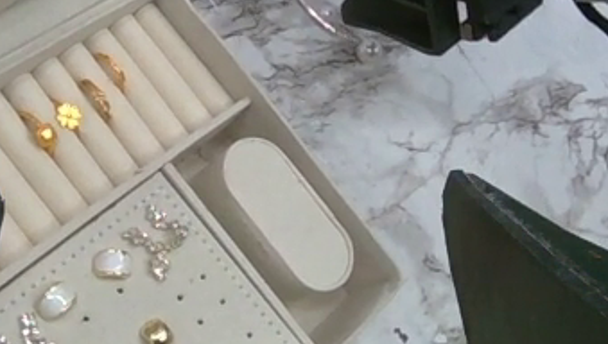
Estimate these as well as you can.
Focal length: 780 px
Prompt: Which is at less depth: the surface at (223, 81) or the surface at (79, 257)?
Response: The surface at (79, 257).

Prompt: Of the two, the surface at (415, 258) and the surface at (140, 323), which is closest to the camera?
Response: The surface at (140, 323).

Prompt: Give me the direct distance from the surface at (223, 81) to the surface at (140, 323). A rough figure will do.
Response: 0.11 m.

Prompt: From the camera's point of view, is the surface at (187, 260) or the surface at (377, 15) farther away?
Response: The surface at (377, 15).

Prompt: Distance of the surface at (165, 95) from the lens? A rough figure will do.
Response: 0.33 m.

